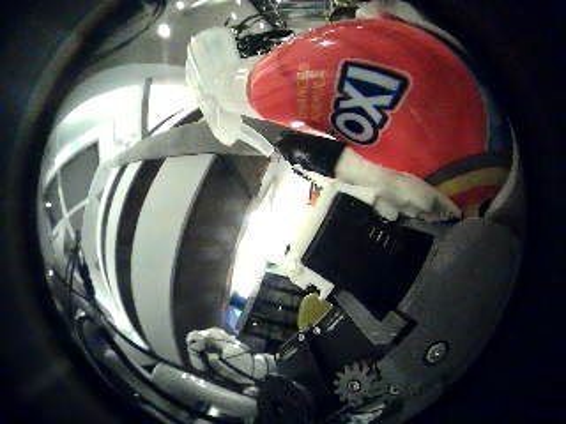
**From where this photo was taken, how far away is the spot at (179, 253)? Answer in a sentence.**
Along the camera's viewing axis, the spot at (179, 253) is 1.59 m out.

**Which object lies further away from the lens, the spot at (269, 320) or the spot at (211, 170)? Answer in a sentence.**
Comparing the spot at (211, 170) and the spot at (269, 320), the more distant object is the spot at (269, 320).

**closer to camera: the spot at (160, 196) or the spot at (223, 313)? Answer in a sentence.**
In the depth comparison of the spot at (160, 196) and the spot at (223, 313), the closer one is the spot at (160, 196).

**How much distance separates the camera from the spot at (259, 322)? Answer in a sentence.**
The distance between the lens and the spot at (259, 322) is 3.18 m.

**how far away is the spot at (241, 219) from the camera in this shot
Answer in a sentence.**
The spot at (241, 219) is at a depth of 3.35 m.

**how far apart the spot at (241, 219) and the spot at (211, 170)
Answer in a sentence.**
In the real scene, the spot at (241, 219) and the spot at (211, 170) are separated by 1.64 m, point to point.

